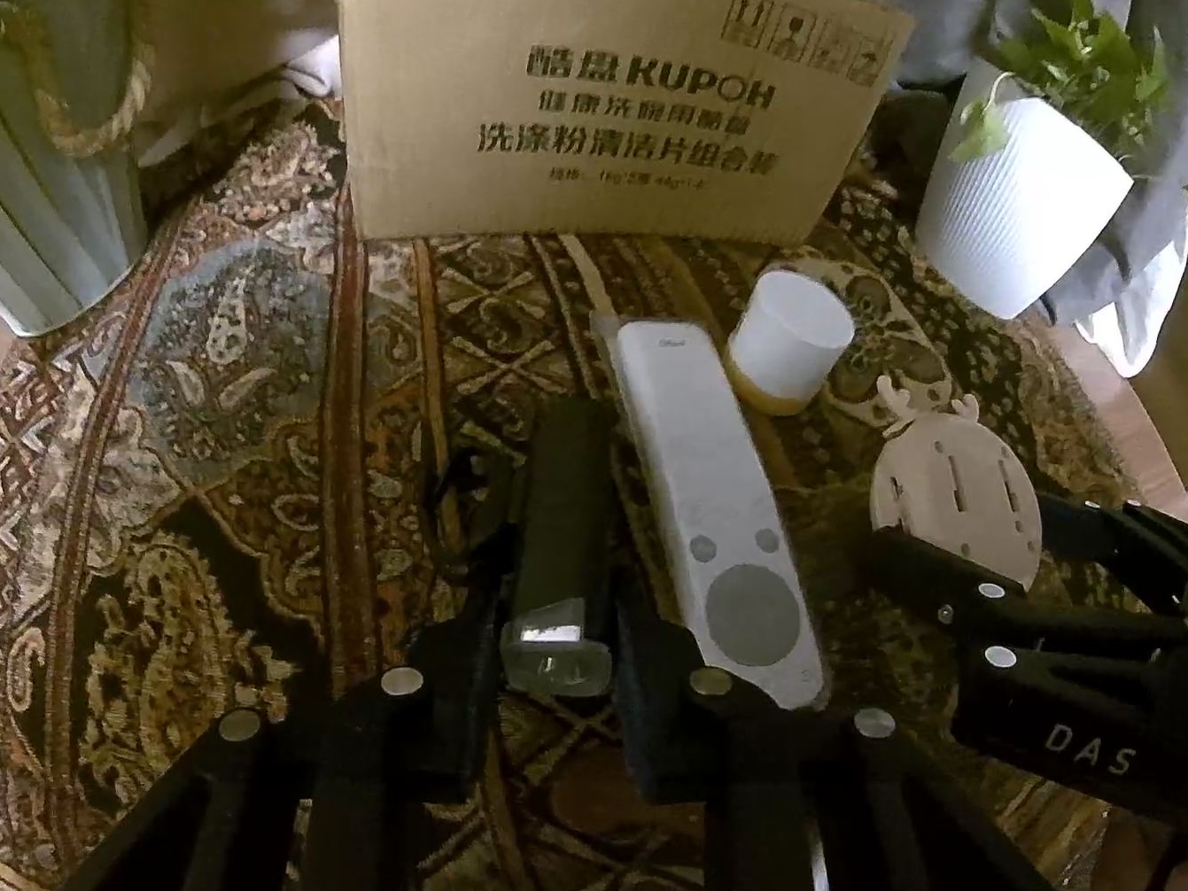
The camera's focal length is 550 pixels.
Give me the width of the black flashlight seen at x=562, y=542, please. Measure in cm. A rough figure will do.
About 2 cm across.
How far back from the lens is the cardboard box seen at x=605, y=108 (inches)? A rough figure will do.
About 7 in from the camera.
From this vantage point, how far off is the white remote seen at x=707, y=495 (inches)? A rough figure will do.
It's 6 in away.
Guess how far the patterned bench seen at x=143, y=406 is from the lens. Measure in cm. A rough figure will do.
Close to 16 cm.
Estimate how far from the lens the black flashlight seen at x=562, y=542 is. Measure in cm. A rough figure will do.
I'd estimate 10 cm.
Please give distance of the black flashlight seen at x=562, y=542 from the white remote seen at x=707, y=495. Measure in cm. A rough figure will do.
Estimated: 7 cm.
